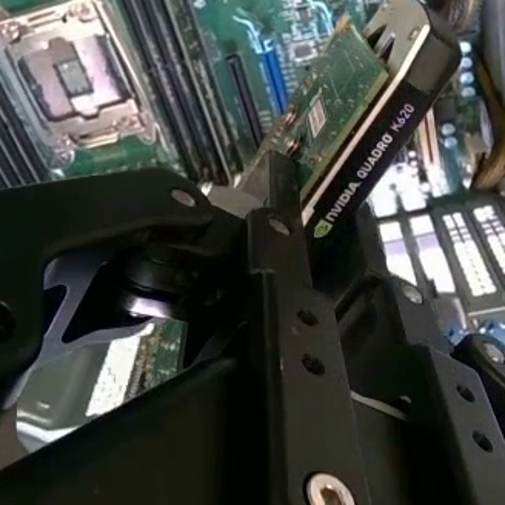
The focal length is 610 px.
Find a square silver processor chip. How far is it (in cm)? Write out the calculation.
Pixel: (63, 54)
Endpoints: (46, 6), (93, 146)
Apparent size = sqrt((93 - 46)^2 + (146 - 6)^2) = 148 px
Actual size: about 8.6 cm
Depth = focal length * actual size / apparent size = 610 * 8.6 / 148 = 35.4 cm
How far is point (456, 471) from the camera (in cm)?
7.4
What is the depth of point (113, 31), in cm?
34.3
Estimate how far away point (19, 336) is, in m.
0.07
